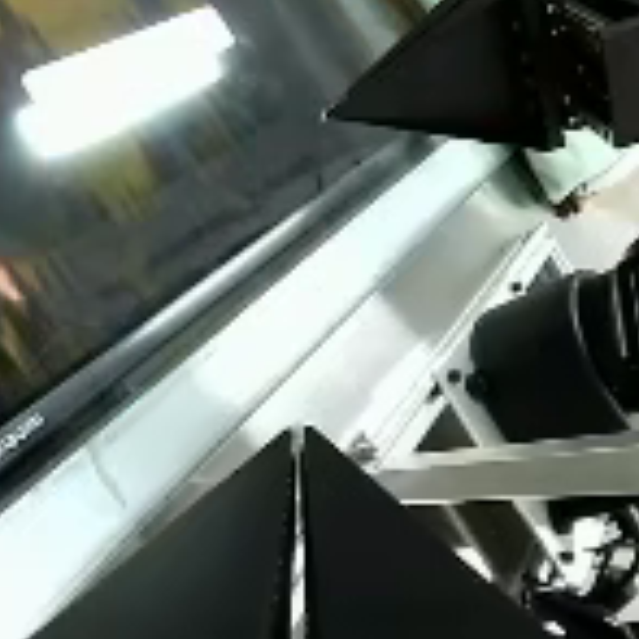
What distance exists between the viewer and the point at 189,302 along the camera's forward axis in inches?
20.05

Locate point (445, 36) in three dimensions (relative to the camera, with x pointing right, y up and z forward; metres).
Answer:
(0.041, 0.092, 0.340)

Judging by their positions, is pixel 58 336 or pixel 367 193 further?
pixel 367 193

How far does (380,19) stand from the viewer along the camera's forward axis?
2.518 feet

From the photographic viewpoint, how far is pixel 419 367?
0.616m

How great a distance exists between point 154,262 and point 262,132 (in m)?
0.139

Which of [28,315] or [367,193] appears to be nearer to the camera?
[28,315]

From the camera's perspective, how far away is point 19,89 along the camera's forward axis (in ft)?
1.546

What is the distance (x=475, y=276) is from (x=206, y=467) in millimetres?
320

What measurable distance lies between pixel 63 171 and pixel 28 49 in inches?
2.43

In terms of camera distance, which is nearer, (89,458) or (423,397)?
(89,458)

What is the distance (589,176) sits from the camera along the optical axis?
852 millimetres

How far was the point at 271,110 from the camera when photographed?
0.618 m

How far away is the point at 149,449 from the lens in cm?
43.9

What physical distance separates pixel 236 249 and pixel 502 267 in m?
0.266

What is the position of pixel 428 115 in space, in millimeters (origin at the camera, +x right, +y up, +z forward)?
(37, 69, 354)

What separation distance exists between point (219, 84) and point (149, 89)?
0.192ft

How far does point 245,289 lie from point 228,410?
85 mm

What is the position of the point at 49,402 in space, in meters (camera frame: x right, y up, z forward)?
(-0.111, -0.034, 0.430)

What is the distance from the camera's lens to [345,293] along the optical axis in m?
0.593

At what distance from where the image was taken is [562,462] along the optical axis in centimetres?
39.1
